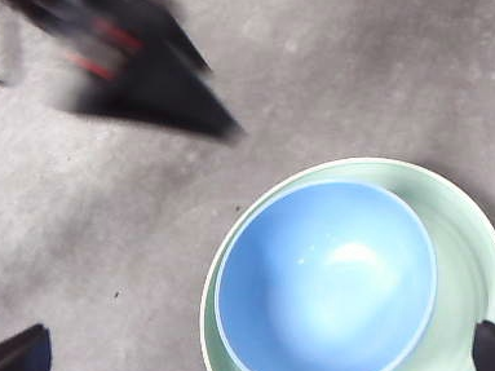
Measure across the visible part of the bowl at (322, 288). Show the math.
Real span ≈ 13.1 cm
Opposite edges: (217, 288), (434, 288)
Span in pixels = 434 - 217 = 217 px
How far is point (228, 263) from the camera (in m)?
0.37
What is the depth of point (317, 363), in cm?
36.1
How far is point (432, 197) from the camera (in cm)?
38.4
